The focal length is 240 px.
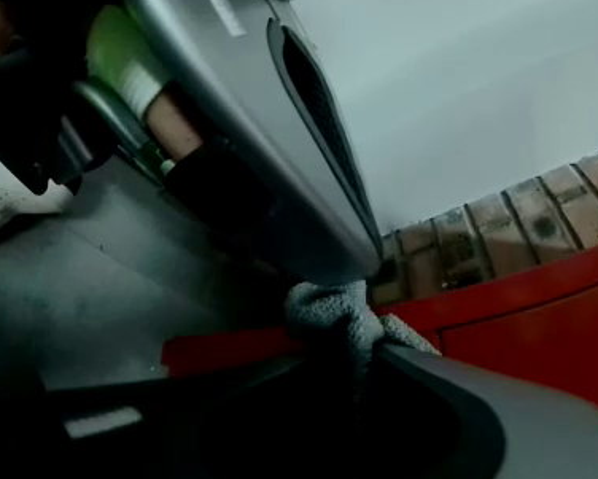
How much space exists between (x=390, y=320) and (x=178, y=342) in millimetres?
265

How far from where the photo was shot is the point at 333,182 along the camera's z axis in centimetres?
6.2

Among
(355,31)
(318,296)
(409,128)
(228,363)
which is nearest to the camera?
(318,296)

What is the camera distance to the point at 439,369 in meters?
0.066

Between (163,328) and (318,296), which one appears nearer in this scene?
(318,296)

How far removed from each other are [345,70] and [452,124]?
0.213 meters

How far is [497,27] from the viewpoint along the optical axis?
0.641 feet

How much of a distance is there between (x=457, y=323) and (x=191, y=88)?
0.116 meters

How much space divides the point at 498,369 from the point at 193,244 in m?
0.413

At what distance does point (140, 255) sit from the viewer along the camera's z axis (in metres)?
0.329

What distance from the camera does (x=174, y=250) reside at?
0.368m

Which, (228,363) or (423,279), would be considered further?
(423,279)

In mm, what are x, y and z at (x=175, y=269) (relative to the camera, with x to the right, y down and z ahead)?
(-186, 45, 362)

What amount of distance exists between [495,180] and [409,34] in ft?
0.854

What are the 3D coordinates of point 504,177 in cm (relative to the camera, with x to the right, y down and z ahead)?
(28.1, -8.7, 24.8)

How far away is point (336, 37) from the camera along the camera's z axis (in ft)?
0.998

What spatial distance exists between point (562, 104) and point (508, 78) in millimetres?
86

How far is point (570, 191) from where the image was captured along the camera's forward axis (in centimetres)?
18.3

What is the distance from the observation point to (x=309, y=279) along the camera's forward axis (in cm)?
8.0

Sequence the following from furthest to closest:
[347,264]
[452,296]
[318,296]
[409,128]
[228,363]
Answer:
[409,128], [228,363], [318,296], [452,296], [347,264]

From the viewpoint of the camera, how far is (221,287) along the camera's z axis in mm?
409

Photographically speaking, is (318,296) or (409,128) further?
(409,128)

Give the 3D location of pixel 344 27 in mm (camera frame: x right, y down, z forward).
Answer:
(51, -324, 290)
